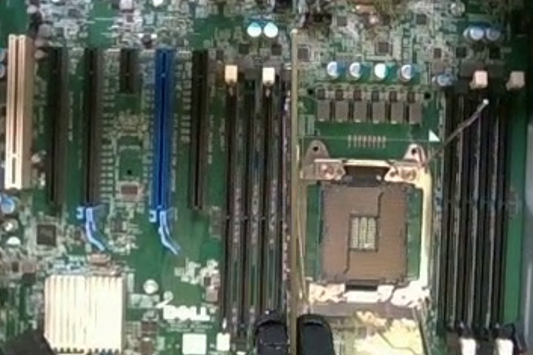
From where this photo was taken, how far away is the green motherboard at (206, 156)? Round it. around 34cm
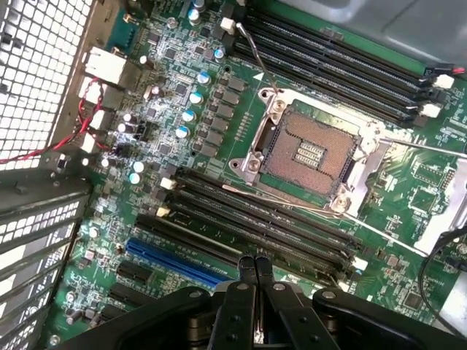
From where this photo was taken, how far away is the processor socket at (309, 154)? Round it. around 21cm
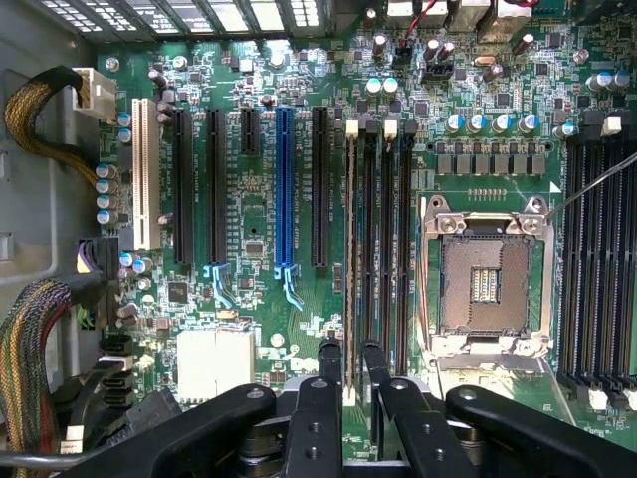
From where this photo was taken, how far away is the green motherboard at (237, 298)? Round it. around 24cm
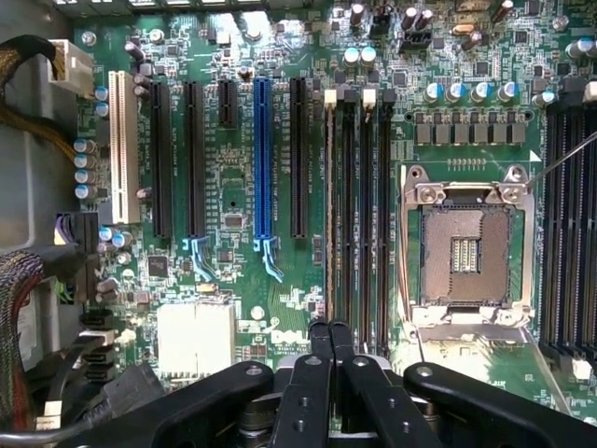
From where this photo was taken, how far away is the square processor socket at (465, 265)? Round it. around 21cm
